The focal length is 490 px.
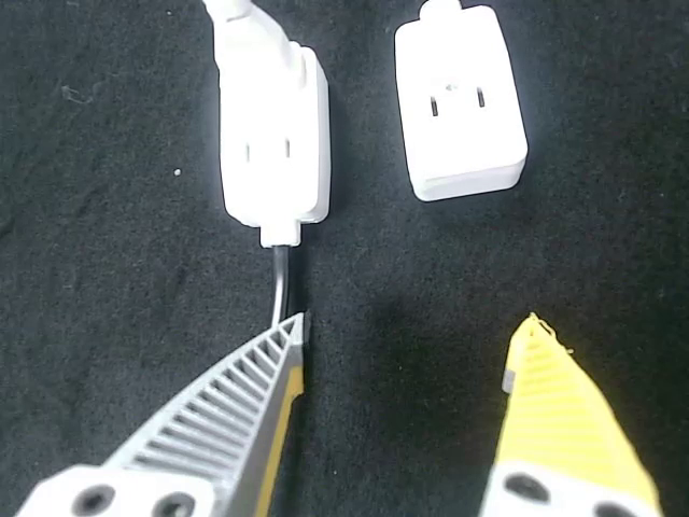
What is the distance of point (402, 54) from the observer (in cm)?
13.6

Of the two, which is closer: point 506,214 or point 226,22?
point 226,22

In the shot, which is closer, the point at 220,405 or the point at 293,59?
the point at 220,405

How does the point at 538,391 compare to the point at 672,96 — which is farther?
the point at 672,96

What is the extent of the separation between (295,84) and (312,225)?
4.2 centimetres

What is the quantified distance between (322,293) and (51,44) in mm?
139

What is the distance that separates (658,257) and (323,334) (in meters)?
0.094

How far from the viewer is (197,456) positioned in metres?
0.081

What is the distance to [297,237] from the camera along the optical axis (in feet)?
0.463

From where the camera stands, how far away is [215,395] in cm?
9.4

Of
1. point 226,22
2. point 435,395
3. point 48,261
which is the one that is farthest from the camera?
point 48,261

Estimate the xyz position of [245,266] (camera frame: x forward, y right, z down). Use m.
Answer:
(0.154, -0.027, 0.005)

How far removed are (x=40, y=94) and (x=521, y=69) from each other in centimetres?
16.6

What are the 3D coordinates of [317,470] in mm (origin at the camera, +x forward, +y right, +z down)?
(141, -5, 62)

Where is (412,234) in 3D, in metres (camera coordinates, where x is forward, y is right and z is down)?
(0.146, 0.024, -0.005)

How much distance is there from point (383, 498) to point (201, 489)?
8.1cm

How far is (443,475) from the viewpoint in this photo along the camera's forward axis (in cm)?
13.4

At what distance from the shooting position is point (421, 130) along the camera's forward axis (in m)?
0.128

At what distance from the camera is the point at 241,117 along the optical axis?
5.46 inches

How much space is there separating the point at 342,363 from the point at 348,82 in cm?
8.8

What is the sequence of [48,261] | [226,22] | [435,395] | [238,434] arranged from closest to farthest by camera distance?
[238,434]
[226,22]
[435,395]
[48,261]

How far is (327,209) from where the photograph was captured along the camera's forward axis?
0.143 metres

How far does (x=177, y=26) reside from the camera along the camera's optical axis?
0.566 feet
